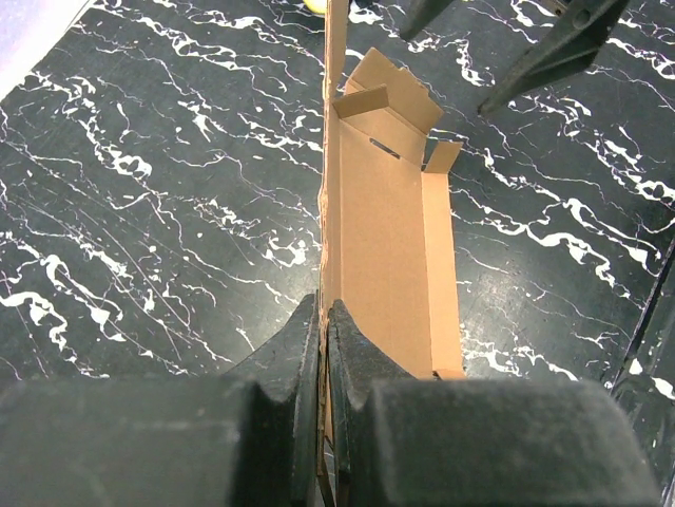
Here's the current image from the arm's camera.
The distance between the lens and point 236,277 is 41 cm.
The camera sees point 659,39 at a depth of 48 cm.
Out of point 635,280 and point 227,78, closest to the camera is point 635,280.
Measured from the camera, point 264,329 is 39 cm away.
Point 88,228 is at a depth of 42 cm.
